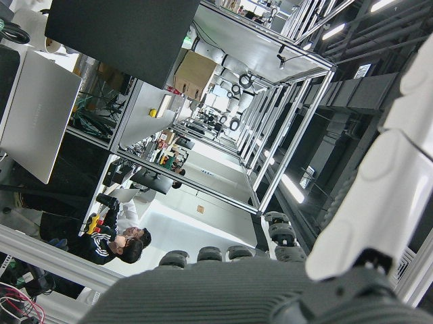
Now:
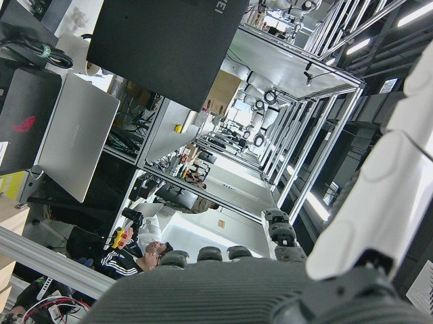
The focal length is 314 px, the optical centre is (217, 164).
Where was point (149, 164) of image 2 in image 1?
[123, 149]
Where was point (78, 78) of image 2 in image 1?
[40, 56]
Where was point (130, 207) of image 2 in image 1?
[104, 193]
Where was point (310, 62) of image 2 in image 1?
[283, 45]
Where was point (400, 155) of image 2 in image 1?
moved
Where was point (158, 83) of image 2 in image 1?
[120, 59]
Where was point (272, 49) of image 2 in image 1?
[246, 32]
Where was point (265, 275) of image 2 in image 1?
on the gripper
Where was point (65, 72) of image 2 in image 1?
[25, 49]
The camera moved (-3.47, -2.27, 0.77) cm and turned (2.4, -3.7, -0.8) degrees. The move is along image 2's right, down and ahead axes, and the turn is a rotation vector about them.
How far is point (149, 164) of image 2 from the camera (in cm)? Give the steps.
Same point in image 1: (123, 149)
Lens distortion: small
With the camera's turn undone = (123, 149) rotated by (-2.4, 3.7, 0.8) degrees = (145, 161)
Parallax in x = 145 - 149 = -4 px, too small to triangulate
Estimated depth ≈ 238.0 cm
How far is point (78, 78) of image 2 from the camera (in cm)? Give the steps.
Same point in image 1: (40, 56)
Lens distortion: small
With the camera's turn undone = (40, 56) rotated by (-2.4, 3.7, 0.8) degrees = (69, 72)
Parallax in x = 69 - 78 = -9 px, too small to triangulate
Estimated depth ≈ 87.0 cm
